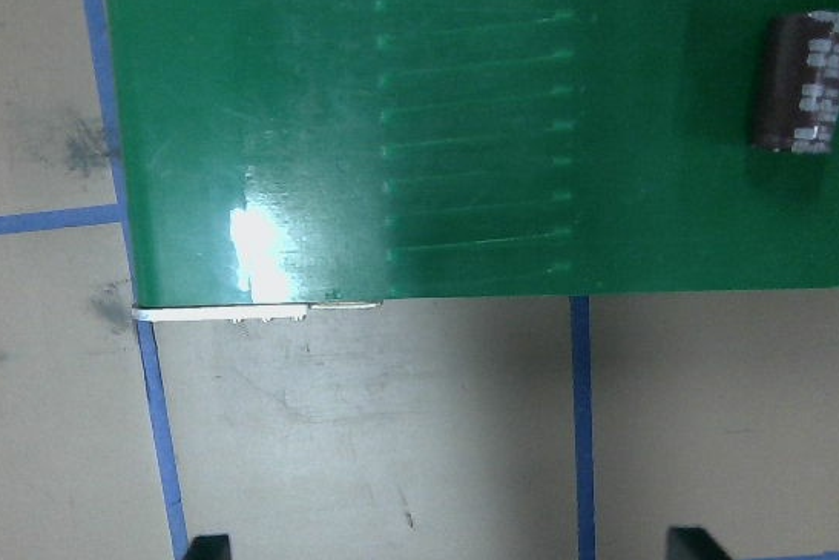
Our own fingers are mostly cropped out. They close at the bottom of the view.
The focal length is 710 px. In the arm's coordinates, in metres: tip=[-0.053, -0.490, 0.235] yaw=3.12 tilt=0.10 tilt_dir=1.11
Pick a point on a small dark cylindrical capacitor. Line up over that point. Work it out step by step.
Small dark cylindrical capacitor: at (807, 51)
Spot straight below the gripper: (428, 311)
Error right in the picture ≈ 0.154 m
Error up in the picture ≈ 0.126 m
Picture right, in the arm's axes = (cos(yaw), sin(yaw)) = (cos(3.12), sin(3.12)) = (-1.000, 0.022)
Picture up, in the arm's axes = (-sin(yaw), cos(yaw)) = (-0.022, -1.000)
Move = error right · picture right + error up · picture up = 0.154 · (-1.000, 0.022) + 0.126 · (-0.022, -1.000) = (-0.157, -0.123) m
New position = tip + move = (-0.053, -0.490) + (-0.157, -0.123) = (-0.210, -0.613) m
Length of the move = √((-0.157)² + (-0.123)²) = 0.199 m
Lined up already (within 0.02 m)? 0.199 ≥ 0.02, so no
